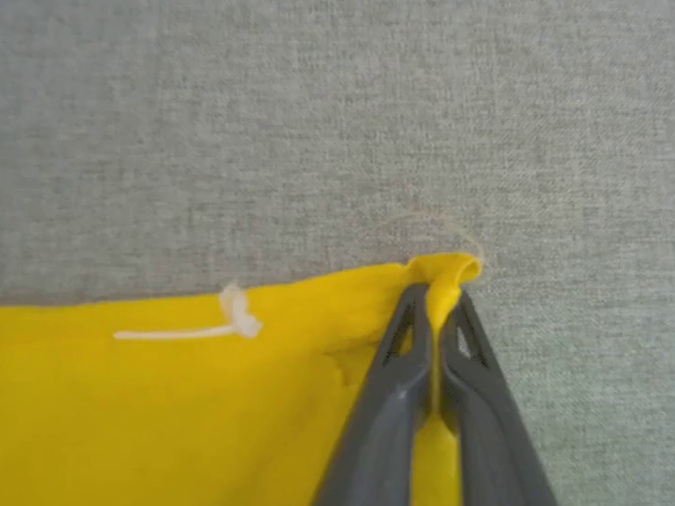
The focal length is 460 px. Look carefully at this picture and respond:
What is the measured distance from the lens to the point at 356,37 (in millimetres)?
109

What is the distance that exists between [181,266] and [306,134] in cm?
4.0

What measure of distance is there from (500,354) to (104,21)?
0.12m

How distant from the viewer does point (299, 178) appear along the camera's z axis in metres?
0.11

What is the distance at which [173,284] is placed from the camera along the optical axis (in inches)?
4.21

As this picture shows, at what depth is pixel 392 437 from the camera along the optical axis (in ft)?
0.22

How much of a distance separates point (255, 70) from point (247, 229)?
0.04 meters

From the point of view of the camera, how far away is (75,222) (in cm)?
11.1

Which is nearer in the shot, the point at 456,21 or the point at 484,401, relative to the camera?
the point at 484,401

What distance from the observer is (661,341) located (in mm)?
94

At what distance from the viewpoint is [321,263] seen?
10.4cm

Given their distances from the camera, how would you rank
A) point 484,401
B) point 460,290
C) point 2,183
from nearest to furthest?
point 484,401
point 460,290
point 2,183

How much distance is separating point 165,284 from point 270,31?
0.207ft

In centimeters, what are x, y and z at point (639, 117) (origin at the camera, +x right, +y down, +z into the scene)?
(7.3, -3.3, 10.0)

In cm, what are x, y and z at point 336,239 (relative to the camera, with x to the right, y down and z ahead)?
(0.0, -0.3, 10.4)

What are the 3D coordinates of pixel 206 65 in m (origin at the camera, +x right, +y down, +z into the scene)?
(-0.030, -0.044, 0.112)

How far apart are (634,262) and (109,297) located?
11.9 cm

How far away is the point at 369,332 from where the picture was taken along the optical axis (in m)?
0.10

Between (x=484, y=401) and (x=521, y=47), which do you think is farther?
(x=521, y=47)

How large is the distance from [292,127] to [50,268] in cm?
6.1

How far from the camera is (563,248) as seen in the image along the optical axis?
9.8 centimetres

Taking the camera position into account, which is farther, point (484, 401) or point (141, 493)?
point (141, 493)

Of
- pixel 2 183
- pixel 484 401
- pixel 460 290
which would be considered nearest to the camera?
pixel 484 401
